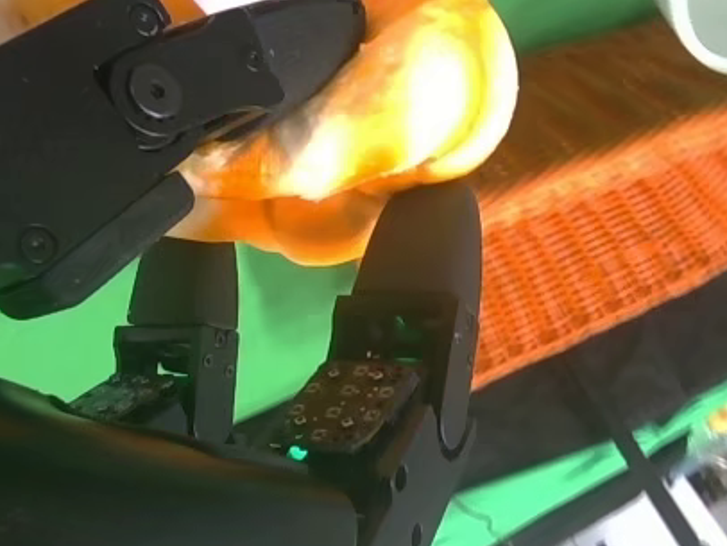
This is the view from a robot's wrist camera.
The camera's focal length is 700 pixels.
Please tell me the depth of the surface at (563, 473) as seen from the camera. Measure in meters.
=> 0.900 meters
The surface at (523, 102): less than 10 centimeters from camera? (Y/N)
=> N
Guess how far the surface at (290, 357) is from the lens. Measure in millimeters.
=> 450 millimeters
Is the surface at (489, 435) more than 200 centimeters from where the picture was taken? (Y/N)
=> N
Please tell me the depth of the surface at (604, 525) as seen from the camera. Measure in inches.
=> 55.4 inches
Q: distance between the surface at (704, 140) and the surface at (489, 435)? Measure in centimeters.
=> 66.6 centimeters
